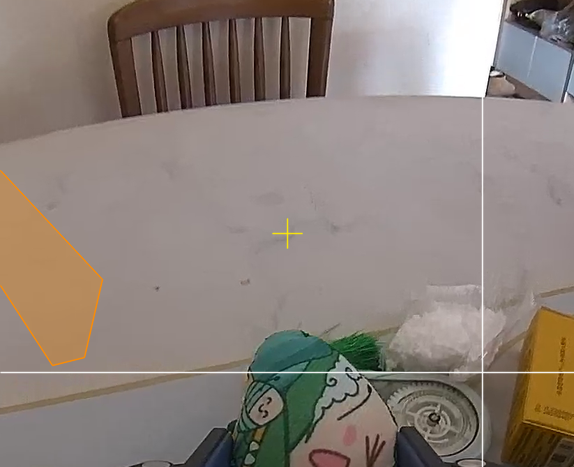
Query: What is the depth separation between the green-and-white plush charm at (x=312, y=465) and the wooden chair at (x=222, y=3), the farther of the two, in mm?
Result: 837mm
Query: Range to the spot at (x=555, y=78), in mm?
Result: 2497mm
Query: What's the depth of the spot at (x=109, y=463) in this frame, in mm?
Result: 192mm
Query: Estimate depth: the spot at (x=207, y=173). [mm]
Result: 383mm
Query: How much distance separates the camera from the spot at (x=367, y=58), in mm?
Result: 1214mm
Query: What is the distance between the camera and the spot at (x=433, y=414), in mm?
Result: 197mm
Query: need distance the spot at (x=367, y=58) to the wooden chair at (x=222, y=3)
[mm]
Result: 405mm
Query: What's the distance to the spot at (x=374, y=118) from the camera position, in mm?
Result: 470mm
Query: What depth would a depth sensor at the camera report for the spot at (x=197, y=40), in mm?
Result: 1020mm
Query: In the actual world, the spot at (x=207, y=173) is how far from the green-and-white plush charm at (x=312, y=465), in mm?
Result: 283mm
